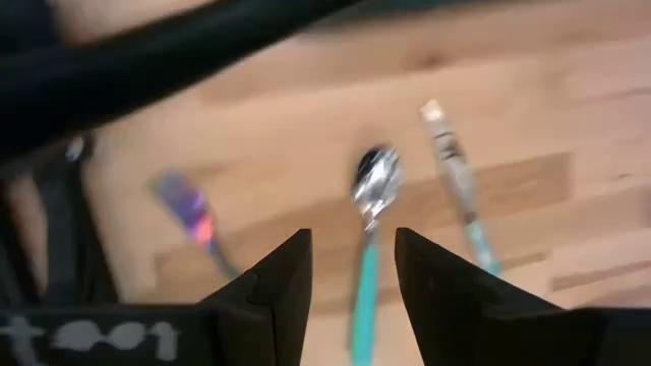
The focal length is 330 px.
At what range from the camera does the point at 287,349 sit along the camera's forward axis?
0.220 feet

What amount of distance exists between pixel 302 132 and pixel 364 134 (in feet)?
0.175

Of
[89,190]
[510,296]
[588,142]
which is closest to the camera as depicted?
[510,296]

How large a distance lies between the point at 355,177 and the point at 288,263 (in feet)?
0.692

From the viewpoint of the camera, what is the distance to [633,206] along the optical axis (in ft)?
1.099

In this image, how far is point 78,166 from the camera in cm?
25.1

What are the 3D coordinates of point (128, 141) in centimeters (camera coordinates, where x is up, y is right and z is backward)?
(3.6, -15.9, -26.1)

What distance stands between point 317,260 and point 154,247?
14.1 centimetres

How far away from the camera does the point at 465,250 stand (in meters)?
0.316

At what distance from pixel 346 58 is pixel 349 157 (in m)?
0.082

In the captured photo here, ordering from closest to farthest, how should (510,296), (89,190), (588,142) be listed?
(510,296)
(89,190)
(588,142)

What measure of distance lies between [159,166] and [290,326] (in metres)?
0.241

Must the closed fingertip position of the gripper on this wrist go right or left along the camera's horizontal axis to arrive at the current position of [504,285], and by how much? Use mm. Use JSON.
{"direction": "right", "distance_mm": 26}

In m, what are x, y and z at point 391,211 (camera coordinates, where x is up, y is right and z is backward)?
(-0.023, 0.057, -0.299)

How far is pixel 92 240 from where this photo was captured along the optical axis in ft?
0.854

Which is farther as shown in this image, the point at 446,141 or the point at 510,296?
the point at 446,141

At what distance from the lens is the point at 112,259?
27.5cm

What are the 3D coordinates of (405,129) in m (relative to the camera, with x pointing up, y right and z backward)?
(0.050, 0.068, -0.288)

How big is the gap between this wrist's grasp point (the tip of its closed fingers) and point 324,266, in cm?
19.9

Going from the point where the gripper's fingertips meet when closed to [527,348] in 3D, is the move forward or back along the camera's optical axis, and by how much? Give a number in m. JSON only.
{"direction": "back", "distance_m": 0.062}

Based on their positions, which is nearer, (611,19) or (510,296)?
(510,296)

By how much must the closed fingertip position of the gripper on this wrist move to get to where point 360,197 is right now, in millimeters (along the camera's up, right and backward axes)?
(9, 18, -179)

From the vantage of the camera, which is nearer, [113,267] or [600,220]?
[113,267]

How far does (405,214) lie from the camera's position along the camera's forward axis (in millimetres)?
302

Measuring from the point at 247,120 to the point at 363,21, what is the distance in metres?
0.124

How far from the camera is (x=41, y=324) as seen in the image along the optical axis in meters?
0.034

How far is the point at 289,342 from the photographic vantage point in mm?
69
